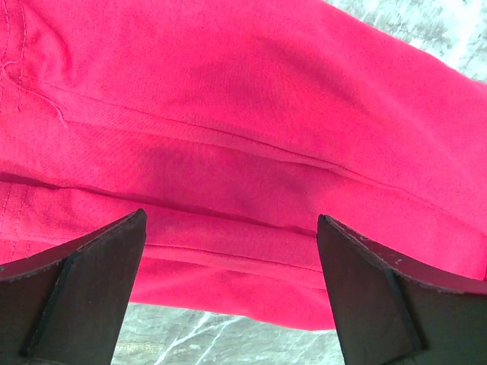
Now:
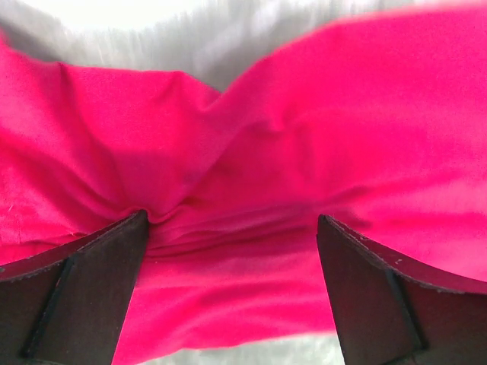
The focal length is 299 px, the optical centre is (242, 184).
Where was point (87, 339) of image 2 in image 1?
on the gripper
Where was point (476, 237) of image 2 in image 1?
hidden
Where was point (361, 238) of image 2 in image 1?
on the gripper
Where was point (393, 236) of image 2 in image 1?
hidden
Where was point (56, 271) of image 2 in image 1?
on the gripper
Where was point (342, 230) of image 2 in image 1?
on the gripper
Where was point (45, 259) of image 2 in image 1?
on the gripper
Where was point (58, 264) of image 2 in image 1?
on the gripper
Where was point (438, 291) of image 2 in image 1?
on the gripper
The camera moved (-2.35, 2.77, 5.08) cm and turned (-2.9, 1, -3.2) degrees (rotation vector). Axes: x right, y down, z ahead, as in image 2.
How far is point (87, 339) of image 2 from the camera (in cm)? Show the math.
Match in image 1: it moves with the camera, so can't triangulate
Depth ~ 9.4 cm
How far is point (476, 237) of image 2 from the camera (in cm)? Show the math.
Match in image 1: hidden, so can't triangulate
Depth ~ 17.2 cm
